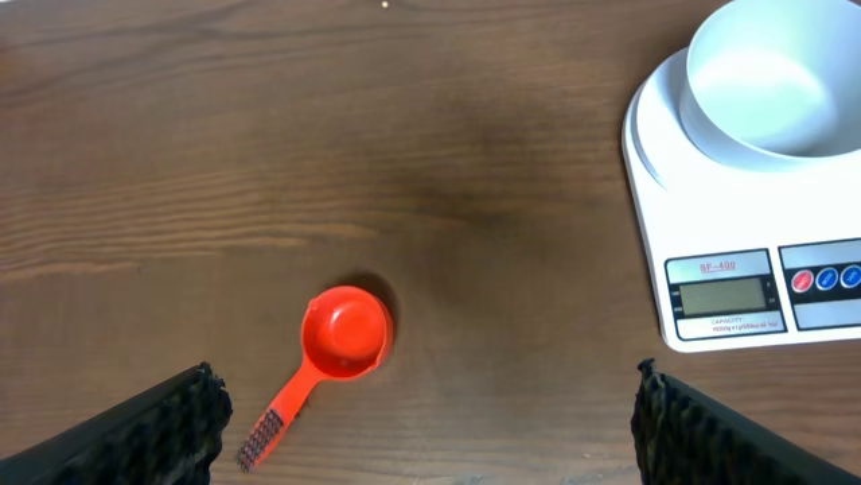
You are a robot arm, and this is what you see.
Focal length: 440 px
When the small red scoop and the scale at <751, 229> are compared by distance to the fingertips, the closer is the small red scoop.
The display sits twenty-eight centimetres from the gripper's fingertips.
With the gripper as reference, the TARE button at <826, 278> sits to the right.
